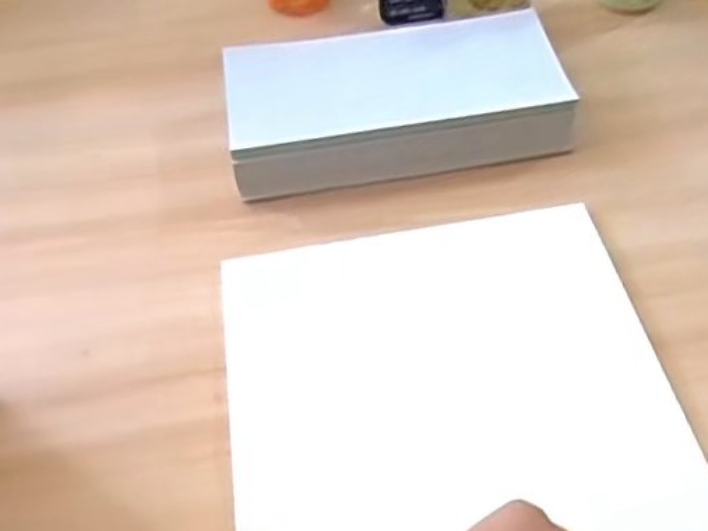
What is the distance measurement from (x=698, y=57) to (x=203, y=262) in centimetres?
46.0

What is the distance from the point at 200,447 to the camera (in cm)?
49.1

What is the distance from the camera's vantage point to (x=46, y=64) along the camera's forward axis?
75.2 cm

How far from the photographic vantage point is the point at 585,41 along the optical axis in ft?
2.390

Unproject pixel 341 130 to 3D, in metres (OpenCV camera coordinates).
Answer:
(-0.009, -0.101, 0.620)

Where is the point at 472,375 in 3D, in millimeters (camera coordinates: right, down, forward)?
(77, 71, 526)

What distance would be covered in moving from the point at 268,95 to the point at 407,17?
19.6 cm

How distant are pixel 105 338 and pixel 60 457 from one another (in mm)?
85

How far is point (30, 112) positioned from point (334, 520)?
1.460 feet

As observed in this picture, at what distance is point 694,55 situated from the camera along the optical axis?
2.310ft

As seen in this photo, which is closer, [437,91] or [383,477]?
[383,477]

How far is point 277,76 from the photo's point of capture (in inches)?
25.86

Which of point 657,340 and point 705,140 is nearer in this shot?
point 657,340

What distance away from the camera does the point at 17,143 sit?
679 mm

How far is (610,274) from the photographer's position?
0.541 meters

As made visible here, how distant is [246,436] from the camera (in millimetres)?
487

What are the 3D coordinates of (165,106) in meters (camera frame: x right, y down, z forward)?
(-0.157, -0.133, 0.705)

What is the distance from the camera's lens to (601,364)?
507 millimetres

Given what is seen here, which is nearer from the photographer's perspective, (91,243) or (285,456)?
(285,456)

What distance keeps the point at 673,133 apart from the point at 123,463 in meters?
0.471

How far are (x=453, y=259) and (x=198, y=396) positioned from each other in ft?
0.653
